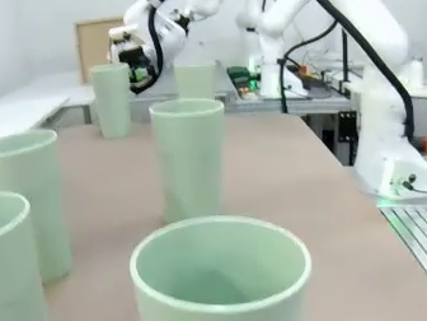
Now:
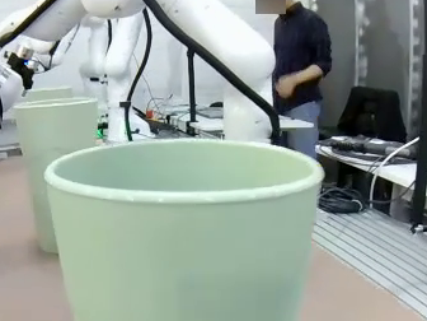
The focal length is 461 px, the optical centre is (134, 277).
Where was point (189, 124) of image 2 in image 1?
[342, 83]
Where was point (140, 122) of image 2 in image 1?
[293, 79]
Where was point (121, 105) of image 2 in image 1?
[277, 61]
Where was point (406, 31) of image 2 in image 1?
out of view
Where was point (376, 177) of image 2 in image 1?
out of view
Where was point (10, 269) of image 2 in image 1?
hidden
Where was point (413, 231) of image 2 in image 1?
out of view
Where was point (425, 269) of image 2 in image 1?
out of view
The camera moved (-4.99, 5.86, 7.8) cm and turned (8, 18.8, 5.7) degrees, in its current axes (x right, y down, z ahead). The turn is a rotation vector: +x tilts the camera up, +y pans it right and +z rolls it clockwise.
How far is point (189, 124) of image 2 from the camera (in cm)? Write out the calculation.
Same point in image 1: (342, 83)
Lens distortion: too large to triangulate
Depth by eye: about 224.7 cm
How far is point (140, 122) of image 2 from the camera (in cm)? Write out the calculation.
Same point in image 1: (293, 79)
Lens distortion: too large to triangulate
Depth by eye: about 212.5 cm
